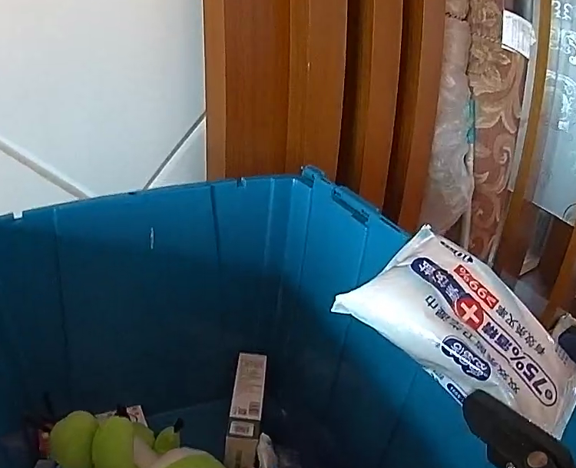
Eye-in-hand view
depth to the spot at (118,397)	0.50 metres
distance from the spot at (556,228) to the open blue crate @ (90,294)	1.37 metres
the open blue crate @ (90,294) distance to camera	0.45 metres
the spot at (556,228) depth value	1.32 metres
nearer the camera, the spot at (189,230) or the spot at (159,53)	the spot at (189,230)
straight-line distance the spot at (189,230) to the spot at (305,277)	0.13 metres
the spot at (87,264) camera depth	0.44 metres
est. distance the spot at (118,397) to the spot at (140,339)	0.08 metres
